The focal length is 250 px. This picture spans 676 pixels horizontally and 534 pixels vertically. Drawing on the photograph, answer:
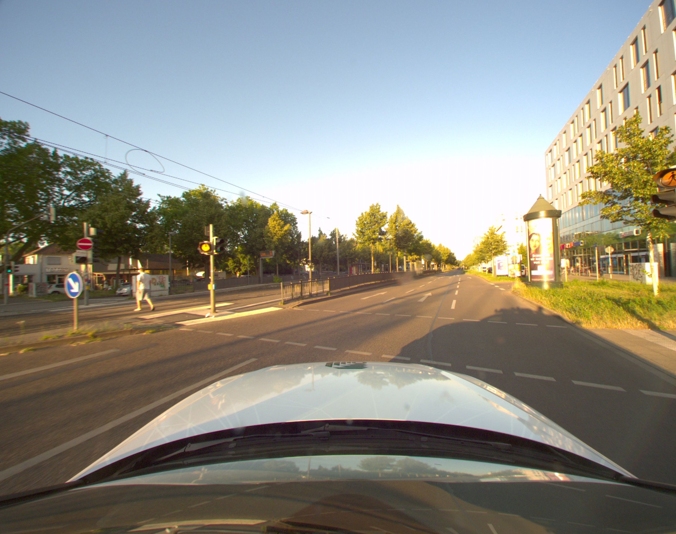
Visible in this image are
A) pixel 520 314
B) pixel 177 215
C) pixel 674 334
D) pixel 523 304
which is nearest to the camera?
pixel 674 334

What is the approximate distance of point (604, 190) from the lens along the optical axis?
1086 cm

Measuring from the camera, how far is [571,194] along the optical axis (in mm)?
43122

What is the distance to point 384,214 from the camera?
79.7ft

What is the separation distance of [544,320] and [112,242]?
3251 cm

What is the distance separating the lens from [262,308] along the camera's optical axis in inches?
405

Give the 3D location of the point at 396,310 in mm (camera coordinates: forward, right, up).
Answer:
(9558, 2009, -1662)

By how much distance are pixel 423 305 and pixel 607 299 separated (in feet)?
19.3

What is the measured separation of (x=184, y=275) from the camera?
5512 centimetres

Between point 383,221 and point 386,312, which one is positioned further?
point 383,221

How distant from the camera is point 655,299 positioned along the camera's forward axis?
7186mm

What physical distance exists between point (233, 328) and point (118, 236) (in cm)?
2540

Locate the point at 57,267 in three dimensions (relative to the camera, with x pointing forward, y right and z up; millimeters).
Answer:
(45676, -51442, -393)

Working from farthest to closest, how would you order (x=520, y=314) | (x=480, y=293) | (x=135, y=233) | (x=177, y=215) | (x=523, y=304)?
(x=177, y=215) > (x=135, y=233) > (x=480, y=293) > (x=523, y=304) > (x=520, y=314)

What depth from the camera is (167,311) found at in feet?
32.2

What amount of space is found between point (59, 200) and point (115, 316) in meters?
30.8

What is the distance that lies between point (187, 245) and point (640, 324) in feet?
125

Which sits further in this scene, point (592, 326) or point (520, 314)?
point (520, 314)

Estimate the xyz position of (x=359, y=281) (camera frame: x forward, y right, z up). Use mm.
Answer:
(19327, 1280, -1182)

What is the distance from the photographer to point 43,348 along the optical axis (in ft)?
17.3

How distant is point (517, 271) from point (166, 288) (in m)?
35.4

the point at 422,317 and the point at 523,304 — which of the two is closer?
the point at 422,317

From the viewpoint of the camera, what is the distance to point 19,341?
17.6 ft
